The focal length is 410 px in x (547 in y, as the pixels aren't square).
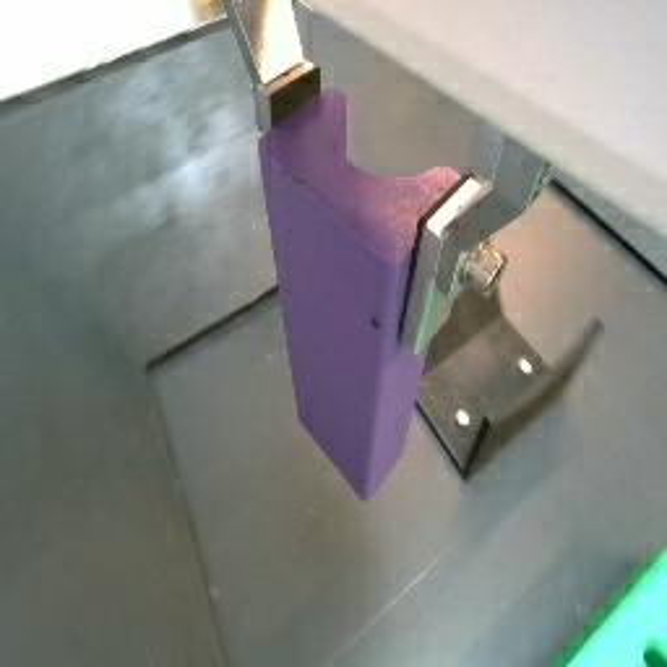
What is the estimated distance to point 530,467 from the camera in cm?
33.8

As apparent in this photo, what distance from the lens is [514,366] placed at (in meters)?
0.376

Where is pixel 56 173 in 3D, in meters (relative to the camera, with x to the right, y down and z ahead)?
(-0.244, -0.111, 0.366)

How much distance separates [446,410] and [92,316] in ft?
1.075

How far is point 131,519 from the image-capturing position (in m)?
0.287

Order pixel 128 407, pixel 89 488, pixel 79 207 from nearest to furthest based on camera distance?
pixel 89 488 → pixel 128 407 → pixel 79 207

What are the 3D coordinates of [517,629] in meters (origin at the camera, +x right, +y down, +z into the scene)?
(0.135, 0.155, 0.284)

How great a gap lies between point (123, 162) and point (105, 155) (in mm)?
16

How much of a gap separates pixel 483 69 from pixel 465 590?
29.9 centimetres

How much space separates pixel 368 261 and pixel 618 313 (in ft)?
1.319

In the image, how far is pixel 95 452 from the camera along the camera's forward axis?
0.298 m

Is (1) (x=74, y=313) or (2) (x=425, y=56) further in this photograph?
(1) (x=74, y=313)

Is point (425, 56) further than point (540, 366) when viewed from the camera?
No

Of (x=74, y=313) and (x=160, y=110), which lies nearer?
(x=74, y=313)

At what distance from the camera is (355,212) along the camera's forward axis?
0.406ft

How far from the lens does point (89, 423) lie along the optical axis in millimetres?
310

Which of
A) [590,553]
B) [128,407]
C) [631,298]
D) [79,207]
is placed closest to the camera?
[590,553]

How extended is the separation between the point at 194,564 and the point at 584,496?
0.309 m

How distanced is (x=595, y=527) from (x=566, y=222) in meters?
0.271

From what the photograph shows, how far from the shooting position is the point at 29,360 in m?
0.303

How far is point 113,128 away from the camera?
1.244ft

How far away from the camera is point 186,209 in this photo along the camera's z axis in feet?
1.305

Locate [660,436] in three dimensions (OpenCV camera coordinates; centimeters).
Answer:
(28.6, 6.4, 34.5)
